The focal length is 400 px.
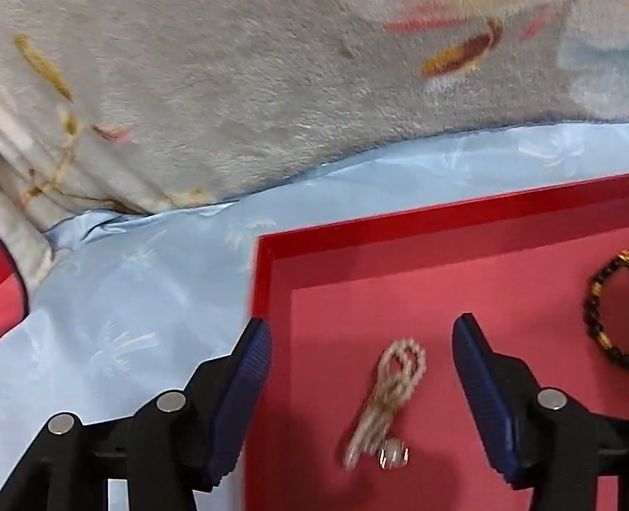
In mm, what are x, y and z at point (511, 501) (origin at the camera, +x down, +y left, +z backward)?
(111, -81, -136)

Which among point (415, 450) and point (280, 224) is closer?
point (415, 450)

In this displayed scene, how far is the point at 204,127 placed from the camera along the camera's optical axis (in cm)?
27.2

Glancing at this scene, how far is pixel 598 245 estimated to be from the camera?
0.193m

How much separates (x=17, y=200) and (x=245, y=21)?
1.082 feet

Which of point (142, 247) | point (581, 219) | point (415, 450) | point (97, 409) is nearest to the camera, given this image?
point (415, 450)

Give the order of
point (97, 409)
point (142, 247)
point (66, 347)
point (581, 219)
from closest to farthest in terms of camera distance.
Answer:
point (581, 219) < point (97, 409) < point (66, 347) < point (142, 247)

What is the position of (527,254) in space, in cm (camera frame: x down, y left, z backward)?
(0.2, -12.0, -20.5)

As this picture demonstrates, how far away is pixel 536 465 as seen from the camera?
0.061 meters

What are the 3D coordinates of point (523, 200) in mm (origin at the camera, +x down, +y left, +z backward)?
(-26, -103, -177)

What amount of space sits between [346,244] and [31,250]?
0.304 m

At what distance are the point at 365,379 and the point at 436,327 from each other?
1.78 inches

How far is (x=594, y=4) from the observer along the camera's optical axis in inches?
6.23

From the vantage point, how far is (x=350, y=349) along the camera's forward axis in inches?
7.95

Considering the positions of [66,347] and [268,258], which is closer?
[268,258]

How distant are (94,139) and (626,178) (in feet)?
1.215

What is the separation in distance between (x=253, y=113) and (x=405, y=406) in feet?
0.684

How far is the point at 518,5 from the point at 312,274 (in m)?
0.196

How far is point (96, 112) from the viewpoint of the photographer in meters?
0.260

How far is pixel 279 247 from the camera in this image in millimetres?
202

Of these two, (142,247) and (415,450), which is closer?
(415,450)

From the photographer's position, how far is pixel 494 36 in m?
0.195

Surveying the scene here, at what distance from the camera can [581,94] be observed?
0.220 m
